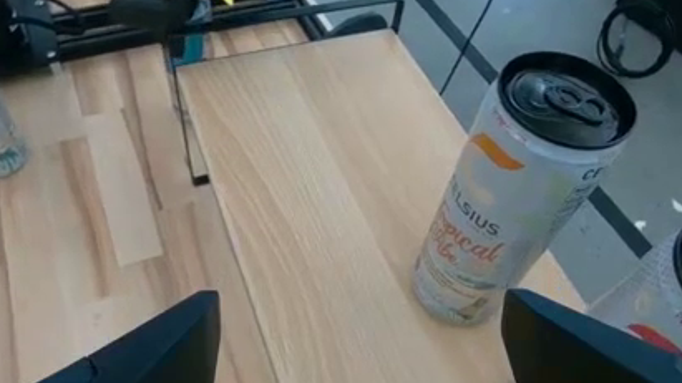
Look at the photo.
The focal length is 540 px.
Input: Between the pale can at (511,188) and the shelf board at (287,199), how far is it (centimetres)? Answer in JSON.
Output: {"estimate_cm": 17.8}
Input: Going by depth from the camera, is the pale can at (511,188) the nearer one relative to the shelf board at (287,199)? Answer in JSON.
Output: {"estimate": true}
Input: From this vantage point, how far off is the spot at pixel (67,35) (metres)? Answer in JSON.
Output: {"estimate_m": 0.646}
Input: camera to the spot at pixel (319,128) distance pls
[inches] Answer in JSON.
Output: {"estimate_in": 16.2}
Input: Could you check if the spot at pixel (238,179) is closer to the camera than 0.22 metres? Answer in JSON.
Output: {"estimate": false}
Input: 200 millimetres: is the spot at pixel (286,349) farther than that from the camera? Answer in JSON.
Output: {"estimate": true}
